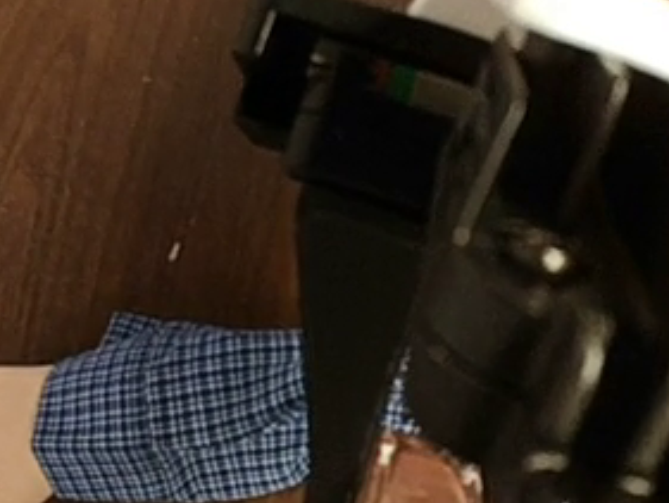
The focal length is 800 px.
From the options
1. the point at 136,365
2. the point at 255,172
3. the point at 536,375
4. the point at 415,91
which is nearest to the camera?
the point at 536,375

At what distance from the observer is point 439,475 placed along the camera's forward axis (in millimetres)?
128

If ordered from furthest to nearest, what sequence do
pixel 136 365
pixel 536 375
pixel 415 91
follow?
pixel 136 365
pixel 415 91
pixel 536 375

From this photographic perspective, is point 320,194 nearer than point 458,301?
No

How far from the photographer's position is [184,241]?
0.403 meters

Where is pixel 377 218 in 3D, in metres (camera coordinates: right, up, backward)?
(0.006, 0.005, -0.116)

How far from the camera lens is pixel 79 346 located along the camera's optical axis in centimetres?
38.5

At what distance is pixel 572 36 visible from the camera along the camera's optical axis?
0.174 feet

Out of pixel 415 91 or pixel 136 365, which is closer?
pixel 415 91

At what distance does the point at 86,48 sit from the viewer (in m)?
0.446

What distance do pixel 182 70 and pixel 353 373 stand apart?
34.9cm

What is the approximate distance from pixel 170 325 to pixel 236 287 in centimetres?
5.2

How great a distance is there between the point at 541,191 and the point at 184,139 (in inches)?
15.24

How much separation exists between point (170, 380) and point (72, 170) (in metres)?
0.157

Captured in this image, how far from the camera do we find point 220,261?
0.399m

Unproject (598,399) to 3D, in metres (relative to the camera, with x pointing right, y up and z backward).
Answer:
(0.015, -0.008, -0.042)

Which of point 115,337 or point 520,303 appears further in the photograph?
point 115,337

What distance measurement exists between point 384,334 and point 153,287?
0.291 m

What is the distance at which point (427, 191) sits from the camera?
0.373 feet

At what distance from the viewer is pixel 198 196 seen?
0.411 m

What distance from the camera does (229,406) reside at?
0.322 meters

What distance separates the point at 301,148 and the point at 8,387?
0.935 feet

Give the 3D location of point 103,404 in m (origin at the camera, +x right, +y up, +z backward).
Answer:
(-0.097, -0.062, -0.320)
